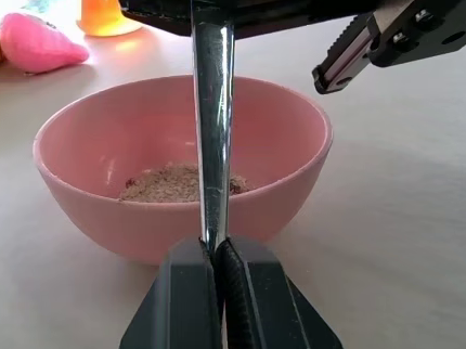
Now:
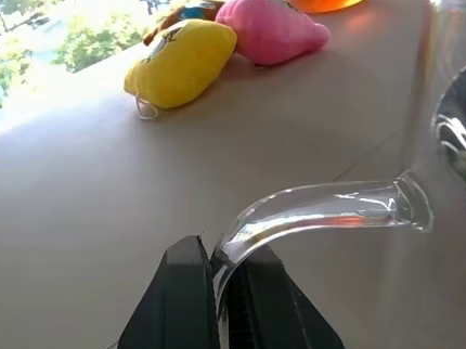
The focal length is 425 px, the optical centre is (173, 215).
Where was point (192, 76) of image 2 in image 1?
out of view
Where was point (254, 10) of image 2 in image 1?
[12, 23]
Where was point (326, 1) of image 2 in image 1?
[101, 27]
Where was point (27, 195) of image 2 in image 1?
out of view
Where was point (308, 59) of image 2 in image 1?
[66, 69]
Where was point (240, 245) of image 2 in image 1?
moved
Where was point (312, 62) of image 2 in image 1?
[68, 72]
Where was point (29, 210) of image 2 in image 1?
out of view
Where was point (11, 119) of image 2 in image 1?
out of view
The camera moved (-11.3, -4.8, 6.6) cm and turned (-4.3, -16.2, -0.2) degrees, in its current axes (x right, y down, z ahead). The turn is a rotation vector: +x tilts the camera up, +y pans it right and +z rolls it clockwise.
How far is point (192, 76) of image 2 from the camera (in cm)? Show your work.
Same point in image 1: out of view, so can't triangulate
Depth: about 37.2 cm
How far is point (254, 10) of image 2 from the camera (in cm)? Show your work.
Same point in image 1: (12, 23)
Lens distortion: too large to triangulate
Depth: about 38.2 cm
